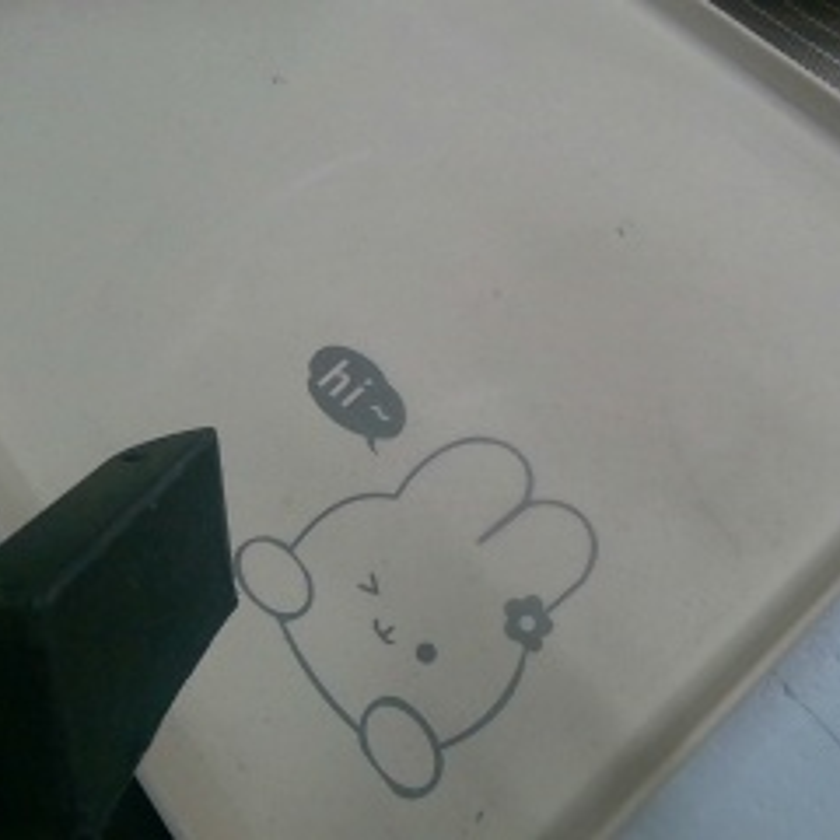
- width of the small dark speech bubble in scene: 1.8cm
